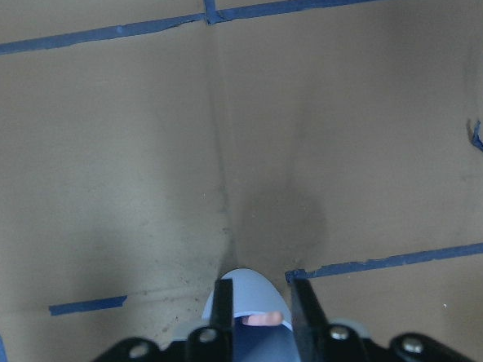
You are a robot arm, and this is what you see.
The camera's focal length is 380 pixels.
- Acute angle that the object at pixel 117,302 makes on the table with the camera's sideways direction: 8°
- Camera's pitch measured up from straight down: 10°
